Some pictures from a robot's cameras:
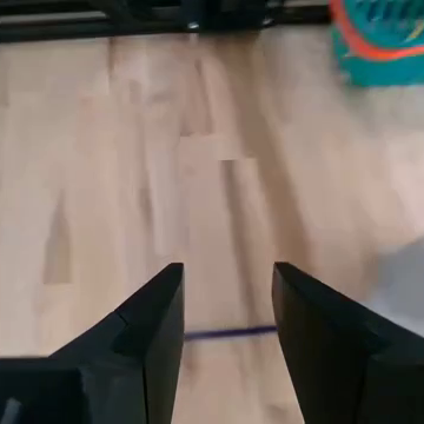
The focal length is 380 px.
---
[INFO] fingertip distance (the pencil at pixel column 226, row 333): 12 inches
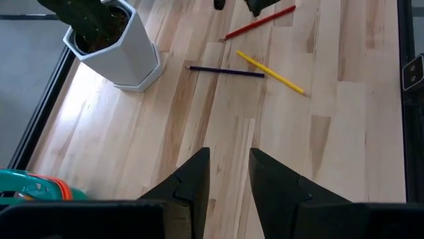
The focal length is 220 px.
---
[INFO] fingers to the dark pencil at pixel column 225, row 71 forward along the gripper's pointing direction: 14 inches
